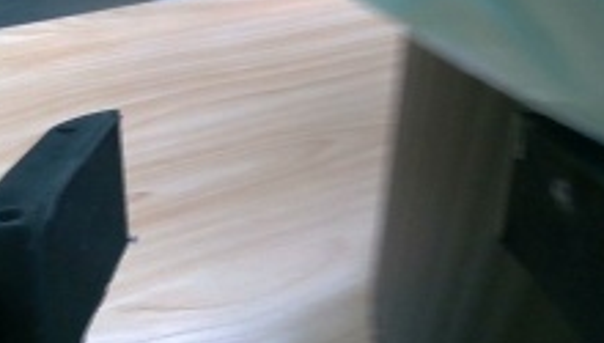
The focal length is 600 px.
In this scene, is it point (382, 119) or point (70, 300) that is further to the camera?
point (382, 119)

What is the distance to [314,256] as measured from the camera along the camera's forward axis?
0.27m

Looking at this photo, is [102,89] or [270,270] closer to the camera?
[270,270]

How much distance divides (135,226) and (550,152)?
0.705ft

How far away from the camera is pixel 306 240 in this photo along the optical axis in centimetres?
27.1

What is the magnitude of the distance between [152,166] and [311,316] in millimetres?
111

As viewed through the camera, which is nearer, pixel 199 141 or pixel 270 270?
pixel 270 270

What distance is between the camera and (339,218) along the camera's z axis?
11.05 inches

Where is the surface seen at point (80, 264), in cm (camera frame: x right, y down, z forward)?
(-3.0, 1.3, 8.0)

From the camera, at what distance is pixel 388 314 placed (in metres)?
0.22

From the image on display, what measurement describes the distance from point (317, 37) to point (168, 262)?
193 millimetres

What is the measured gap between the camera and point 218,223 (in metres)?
0.27

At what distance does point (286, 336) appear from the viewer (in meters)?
0.24

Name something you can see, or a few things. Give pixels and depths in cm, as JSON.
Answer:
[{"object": "bin wall", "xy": [443, 270], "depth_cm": 16.8}]

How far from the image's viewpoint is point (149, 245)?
10.31 inches

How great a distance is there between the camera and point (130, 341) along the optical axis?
0.756ft

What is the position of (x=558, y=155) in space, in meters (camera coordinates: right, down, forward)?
(0.035, -0.002, 0.084)
